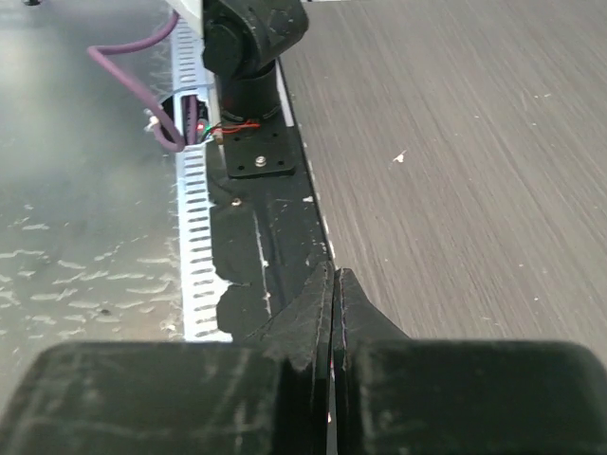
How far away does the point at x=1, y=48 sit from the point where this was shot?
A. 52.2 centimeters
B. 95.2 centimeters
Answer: A.
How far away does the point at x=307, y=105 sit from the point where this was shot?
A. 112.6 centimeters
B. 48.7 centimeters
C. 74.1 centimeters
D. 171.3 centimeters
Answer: B.
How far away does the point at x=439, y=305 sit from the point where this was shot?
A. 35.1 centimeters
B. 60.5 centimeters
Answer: A.
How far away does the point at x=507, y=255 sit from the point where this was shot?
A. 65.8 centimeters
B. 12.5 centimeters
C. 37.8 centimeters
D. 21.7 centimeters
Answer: C.
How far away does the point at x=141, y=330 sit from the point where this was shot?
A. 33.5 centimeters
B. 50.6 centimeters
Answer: A.
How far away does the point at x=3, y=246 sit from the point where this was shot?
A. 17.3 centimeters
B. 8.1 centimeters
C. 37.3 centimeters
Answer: C.
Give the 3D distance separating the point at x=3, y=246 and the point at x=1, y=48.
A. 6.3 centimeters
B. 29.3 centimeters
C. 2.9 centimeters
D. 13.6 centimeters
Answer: B.
